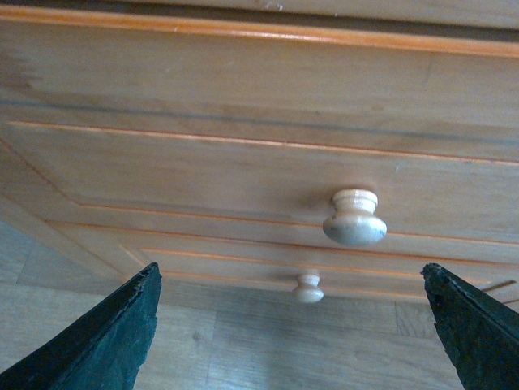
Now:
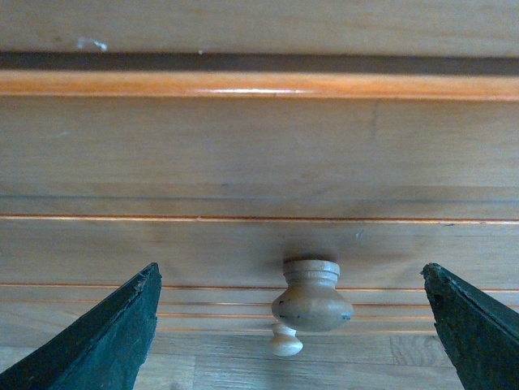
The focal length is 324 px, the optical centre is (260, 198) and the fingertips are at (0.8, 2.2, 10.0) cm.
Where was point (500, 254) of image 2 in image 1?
[504, 197]
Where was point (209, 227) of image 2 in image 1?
[291, 152]
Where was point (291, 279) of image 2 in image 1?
[340, 203]
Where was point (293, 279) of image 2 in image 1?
[342, 204]
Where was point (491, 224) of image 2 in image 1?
[499, 164]
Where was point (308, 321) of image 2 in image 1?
[354, 231]
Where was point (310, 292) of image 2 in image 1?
[356, 211]
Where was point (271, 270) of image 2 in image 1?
[320, 202]
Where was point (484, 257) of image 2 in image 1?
[491, 199]
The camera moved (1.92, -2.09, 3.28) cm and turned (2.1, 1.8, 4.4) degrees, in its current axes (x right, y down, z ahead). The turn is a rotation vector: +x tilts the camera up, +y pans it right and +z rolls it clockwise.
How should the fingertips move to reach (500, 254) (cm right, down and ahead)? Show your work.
Same point in image 1: (504, 197)
Lens distortion: small
Corrected for the turn = (504, 197) rotated by (-2.1, -1.8, -4.4) degrees = (488, 191)
Parallax in y = 191 - 254 = -63 px
Pixels from centre = 191 - 198 = -7 px
Depth = (focal length * move down - pixels from centre * move ahead) / parallax = (324 * (-2.09) - (-7) * 3.28) / (-63) = (-677.16 - (-22.96)) / (-63) = -654.2 / (-63) = 10.4 cm
Right of the camera = (x - centre x) * depth / focal length = (500 - 260) * 10.4 / 324 = 7.7 cm
Down from the camera = (y - centre y) * depth / focal length = (254 - 198) * 10.4 / 324 = 1.8 cm
From the fingertips = (right, down, depth) - fingertips = (7.7, 1.8, 10.4) - (0.8, 2.2, 10.0) = (6.9, -0.4, 0.4) cm
If I closed now, would that point be between the fingertips? no
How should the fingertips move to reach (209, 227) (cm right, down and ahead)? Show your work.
Same point in image 1: (291, 152)
Lens distortion: small
Corrected for the turn = (291, 152) rotated by (-2.1, -1.8, -4.4) degrees = (278, 162)
Parallax in x = 278 - 209 = 69 px
Pixels from centre = 278 - 260 = 18 px
Depth = (focal length * move right - pixels from centre * move ahead) / parallax = (324 * 1.92 - 18 * 3.28) / 69 = (622.08 - 59.04) / 69 = 563.04 / 69 = 8.2 cm
Right of the camera = (x - centre x) * depth / focal length = (209 - 260) * 8.2 / 324 = -1.3 cm
Down from the camera = (y - centre y) * depth / focal length = (227 - 198) * 8.2 / 324 = 0.7 cm
From the fingertips = (right, down, depth) - fingertips = (-1.3, 0.7, 8.2) - (0.8, 2.2, 10.0) = (-2.1, -1.5, -1.8) cm
If I closed now, would that point be between the fingertips? no
